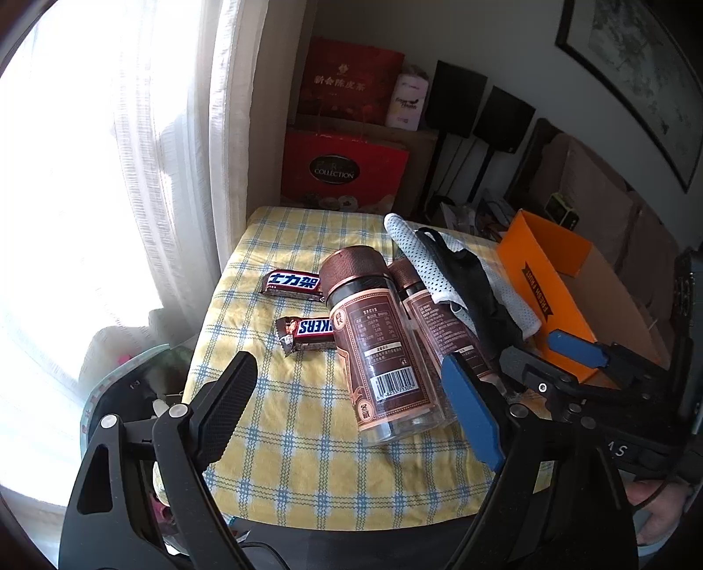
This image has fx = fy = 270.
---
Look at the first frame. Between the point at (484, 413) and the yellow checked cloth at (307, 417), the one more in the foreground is the point at (484, 413).
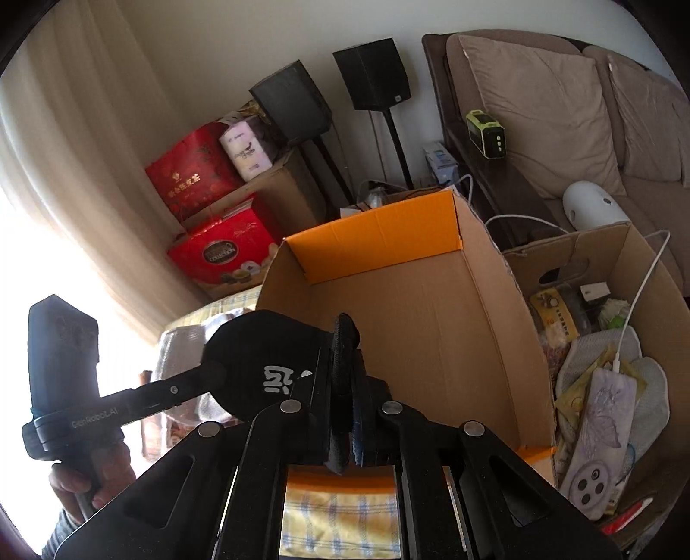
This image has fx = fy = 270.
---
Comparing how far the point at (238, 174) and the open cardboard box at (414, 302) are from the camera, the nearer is the open cardboard box at (414, 302).
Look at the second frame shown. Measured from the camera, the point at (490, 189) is 44.3 centimetres away.
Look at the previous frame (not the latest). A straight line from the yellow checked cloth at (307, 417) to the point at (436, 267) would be 16.8 centimetres long.
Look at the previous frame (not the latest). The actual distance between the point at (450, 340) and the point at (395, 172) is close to 49.8 centimetres.
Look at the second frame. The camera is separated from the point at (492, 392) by 21.5 centimetres.
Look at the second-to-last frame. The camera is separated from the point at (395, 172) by 59.7 centimetres.
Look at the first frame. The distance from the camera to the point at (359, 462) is 17.7 centimetres.
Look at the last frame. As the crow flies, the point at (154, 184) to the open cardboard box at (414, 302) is 73.9 centimetres.
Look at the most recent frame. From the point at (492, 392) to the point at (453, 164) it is 71.7 centimetres.
